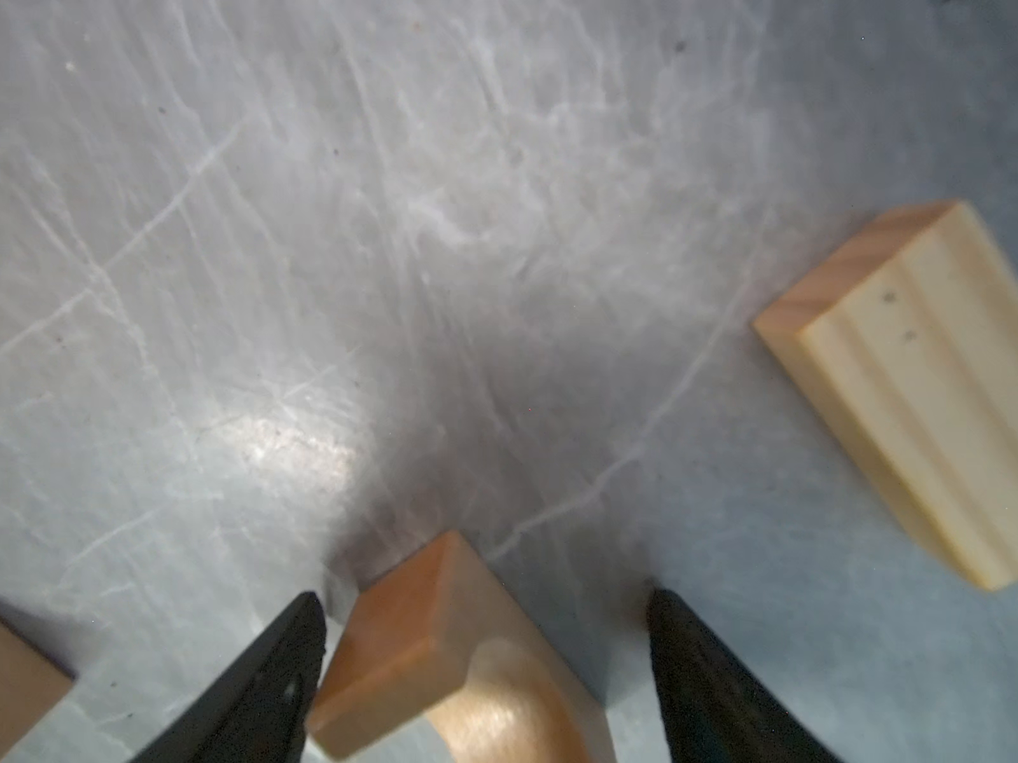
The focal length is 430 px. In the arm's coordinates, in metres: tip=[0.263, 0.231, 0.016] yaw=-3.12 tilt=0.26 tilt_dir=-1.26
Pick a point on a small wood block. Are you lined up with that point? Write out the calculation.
Small wood block: at (907, 335)
Where the gripper would land: (481, 600)
Error right in the picture ≈ 0.068 m
Error up in the picture ≈ 0.060 m
Picture right, in the arm's axes = (cos(yaw), sin(yaw)) = (cos(-3.12), sin(-3.12)) = (-1.000, -0.022)
Picture up, in the arm's axes = (-sin(yaw), cos(yaw)) = (0.022, -1.000)
Move = error right × picture right + error up × picture up = 0.068 × (-1.000, -0.022) + 0.060 × (0.022, -1.000) = (-0.067, -0.061) m
Target = tip + move = (0.263, 0.231) + (-0.067, -0.061) = (0.196, 0.170) m
Length of the move = √((-0.067)² + (-0.061)²) = 0.091 m
Lined up (within 0.02 m)? 0.091 ≥ 0.02, so no
